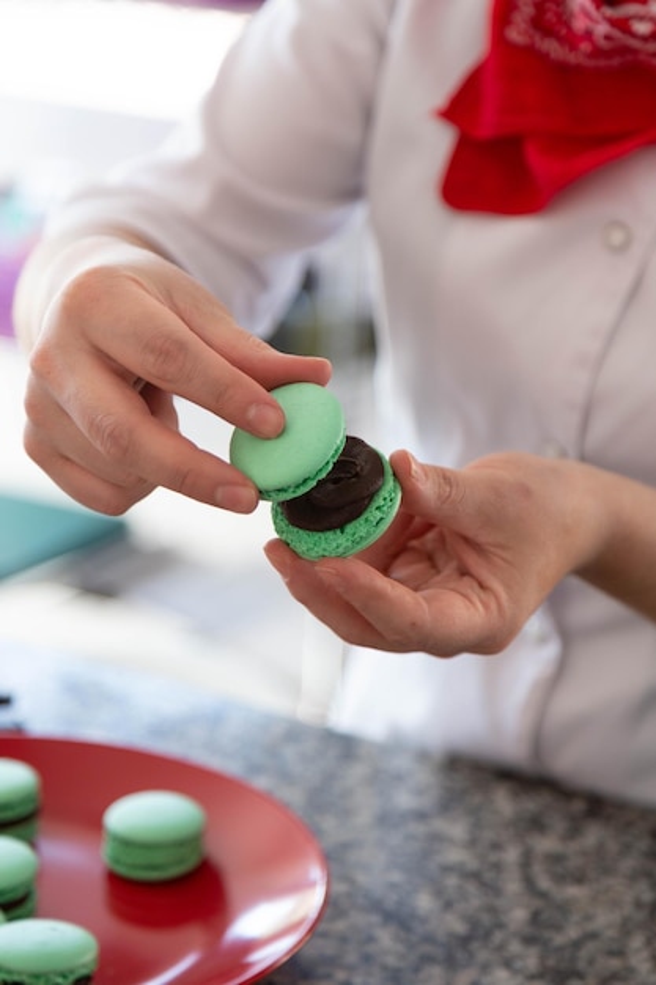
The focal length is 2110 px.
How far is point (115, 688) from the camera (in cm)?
101.5
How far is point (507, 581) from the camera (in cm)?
76.8
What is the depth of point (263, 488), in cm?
74.4
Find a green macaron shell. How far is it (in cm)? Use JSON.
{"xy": [348, 531], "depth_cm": 76.4}
